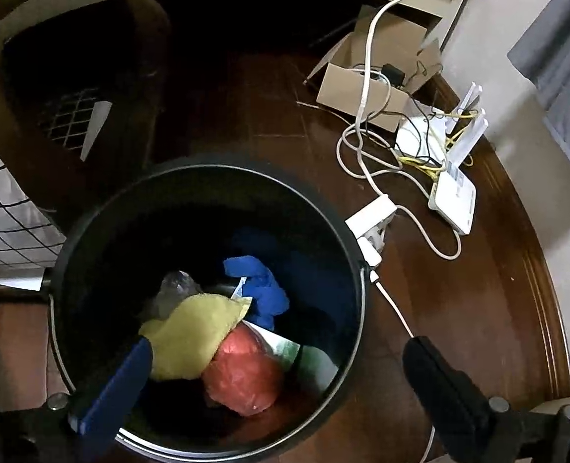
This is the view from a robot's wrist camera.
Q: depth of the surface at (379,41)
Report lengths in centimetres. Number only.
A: 69.7
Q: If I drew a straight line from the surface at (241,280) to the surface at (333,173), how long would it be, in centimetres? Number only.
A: 29.7
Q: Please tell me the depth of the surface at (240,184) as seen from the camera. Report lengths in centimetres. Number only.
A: 26.8
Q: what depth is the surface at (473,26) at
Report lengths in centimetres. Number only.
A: 55.4
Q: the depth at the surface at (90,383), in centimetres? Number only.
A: 6.6
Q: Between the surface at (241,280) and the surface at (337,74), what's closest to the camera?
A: surface at (241,280)
